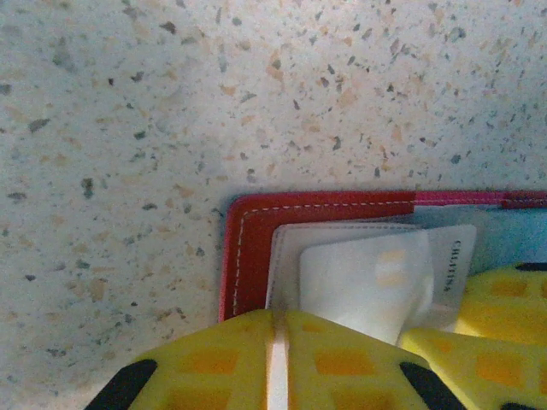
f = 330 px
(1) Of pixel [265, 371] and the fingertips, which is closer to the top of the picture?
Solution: The fingertips.
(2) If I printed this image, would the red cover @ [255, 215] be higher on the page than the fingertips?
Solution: Yes.
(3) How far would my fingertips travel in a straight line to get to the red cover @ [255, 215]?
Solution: Approx. 1.3 inches.
